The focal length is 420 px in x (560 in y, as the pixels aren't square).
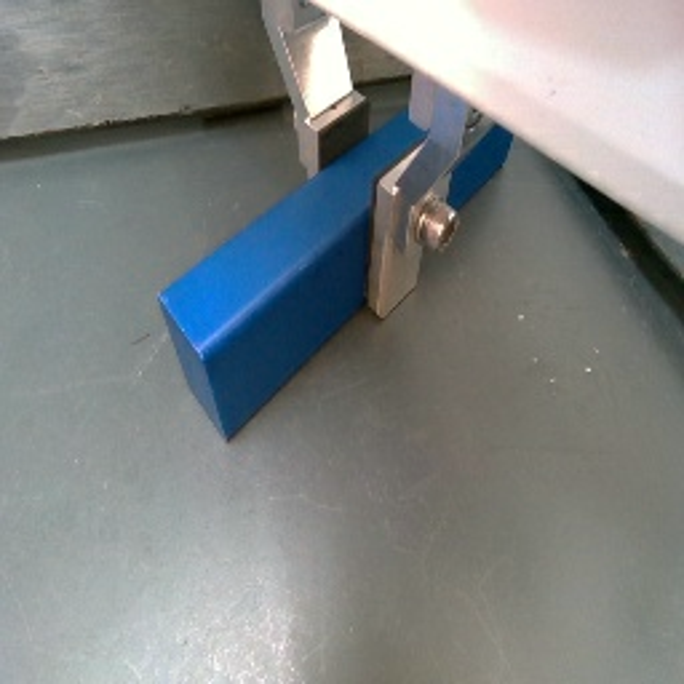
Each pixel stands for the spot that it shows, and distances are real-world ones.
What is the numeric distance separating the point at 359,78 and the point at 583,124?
0.156 metres

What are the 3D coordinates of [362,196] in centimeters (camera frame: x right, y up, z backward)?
(0.9, 3.6, -13.5)

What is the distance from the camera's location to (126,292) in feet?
0.479

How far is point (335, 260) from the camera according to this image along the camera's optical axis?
12.9cm

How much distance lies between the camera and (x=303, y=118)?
137 millimetres

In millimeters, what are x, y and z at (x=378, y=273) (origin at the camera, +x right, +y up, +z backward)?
(14, 18, -138)

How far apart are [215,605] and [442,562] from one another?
0.057m

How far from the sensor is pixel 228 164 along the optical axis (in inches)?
7.13

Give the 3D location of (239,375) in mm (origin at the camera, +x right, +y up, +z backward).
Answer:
(-27, -6, -118)

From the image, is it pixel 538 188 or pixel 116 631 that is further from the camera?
pixel 538 188

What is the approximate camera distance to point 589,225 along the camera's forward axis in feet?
0.553

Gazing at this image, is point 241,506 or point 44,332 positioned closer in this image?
point 241,506

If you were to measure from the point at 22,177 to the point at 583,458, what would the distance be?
22.4 centimetres

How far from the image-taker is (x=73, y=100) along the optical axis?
17.5cm

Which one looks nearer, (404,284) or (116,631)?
(116,631)

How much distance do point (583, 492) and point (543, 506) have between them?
13mm

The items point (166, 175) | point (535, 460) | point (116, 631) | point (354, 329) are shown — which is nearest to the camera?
point (116, 631)

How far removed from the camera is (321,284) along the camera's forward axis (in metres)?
0.129

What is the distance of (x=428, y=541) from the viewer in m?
0.109

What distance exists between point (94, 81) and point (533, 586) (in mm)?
212

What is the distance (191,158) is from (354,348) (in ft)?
0.337

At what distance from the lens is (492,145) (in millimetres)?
170

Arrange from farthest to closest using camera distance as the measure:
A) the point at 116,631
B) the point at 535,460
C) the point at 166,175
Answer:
the point at 166,175, the point at 535,460, the point at 116,631
